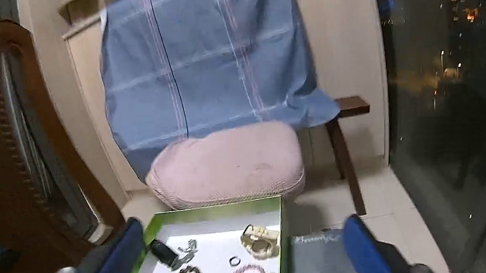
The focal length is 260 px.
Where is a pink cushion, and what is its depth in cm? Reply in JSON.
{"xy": [257, 160], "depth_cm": 61.3}
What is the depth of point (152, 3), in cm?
97.6
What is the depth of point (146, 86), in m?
1.10
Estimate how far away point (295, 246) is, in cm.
43.1
